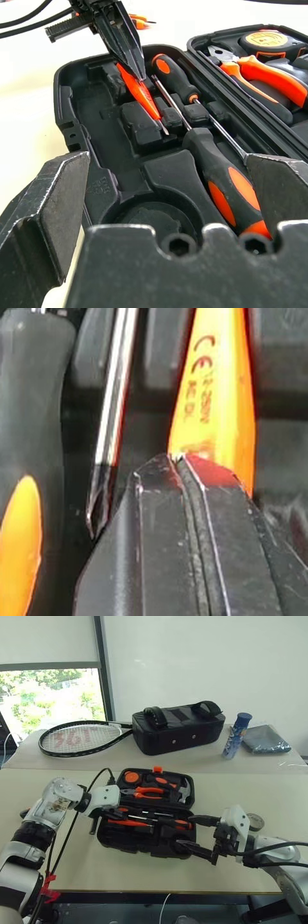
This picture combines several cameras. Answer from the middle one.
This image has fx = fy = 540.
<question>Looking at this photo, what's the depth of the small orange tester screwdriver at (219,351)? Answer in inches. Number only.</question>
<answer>4.4</answer>
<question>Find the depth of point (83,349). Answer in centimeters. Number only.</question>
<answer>12.1</answer>
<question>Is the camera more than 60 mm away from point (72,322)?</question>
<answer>yes</answer>
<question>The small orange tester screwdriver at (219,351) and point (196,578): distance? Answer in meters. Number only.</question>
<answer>0.056</answer>
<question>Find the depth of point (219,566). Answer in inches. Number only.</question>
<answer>2.9</answer>
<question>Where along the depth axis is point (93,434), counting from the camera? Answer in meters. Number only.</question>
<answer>0.124</answer>
